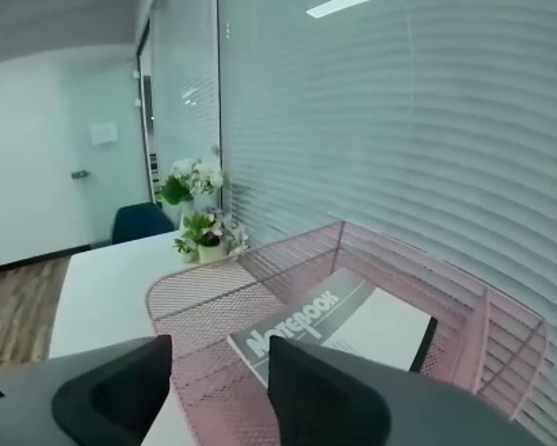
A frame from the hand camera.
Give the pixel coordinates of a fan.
not in the image
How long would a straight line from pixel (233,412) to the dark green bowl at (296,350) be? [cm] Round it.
dark green bowl not found
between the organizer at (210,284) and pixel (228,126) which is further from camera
pixel (228,126)
